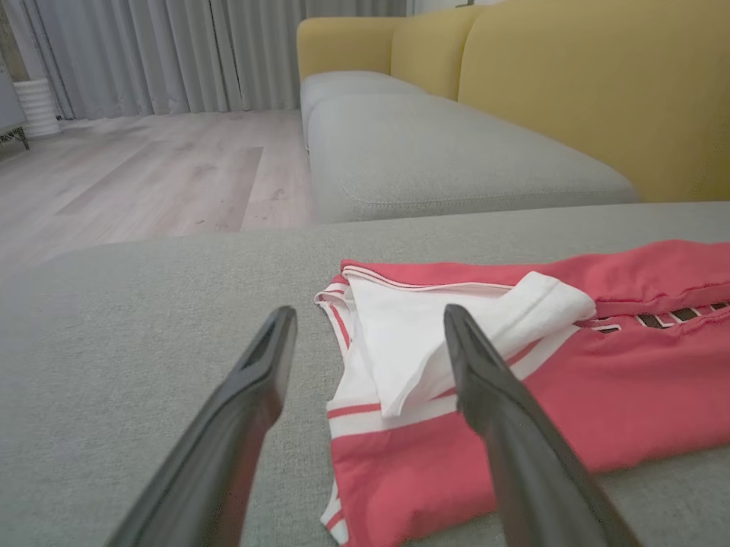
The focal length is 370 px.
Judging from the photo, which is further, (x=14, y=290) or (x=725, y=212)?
(x=725, y=212)

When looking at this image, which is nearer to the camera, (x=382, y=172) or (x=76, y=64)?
(x=382, y=172)

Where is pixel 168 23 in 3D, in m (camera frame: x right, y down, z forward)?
(-1.583, -2.015, 3.001)

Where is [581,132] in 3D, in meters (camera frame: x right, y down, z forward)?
(0.494, -0.323, 0.841)

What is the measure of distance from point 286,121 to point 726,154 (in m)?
2.793

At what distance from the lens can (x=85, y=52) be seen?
117.91 inches

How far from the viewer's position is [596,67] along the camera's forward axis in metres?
0.793

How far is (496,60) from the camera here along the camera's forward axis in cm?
121.3

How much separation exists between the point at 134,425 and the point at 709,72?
0.860m

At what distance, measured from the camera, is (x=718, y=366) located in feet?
0.656

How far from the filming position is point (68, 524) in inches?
5.89

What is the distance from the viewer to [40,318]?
0.915ft

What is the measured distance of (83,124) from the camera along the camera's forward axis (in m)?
2.996

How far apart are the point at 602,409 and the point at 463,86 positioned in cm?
155.9

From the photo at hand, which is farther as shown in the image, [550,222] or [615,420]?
[550,222]

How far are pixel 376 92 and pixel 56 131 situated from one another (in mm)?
2537

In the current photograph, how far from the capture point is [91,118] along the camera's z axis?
3.228 meters

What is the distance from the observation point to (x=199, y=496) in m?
0.054

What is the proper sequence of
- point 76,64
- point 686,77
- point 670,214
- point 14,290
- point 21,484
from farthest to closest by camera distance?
point 76,64
point 686,77
point 670,214
point 14,290
point 21,484

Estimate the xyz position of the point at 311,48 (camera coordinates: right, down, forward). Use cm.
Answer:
(-35.6, -149.9, 249.9)

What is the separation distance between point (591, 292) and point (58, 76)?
4.206 meters

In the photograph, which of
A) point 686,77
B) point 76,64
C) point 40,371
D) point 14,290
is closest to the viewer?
point 40,371

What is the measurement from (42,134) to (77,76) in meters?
0.851
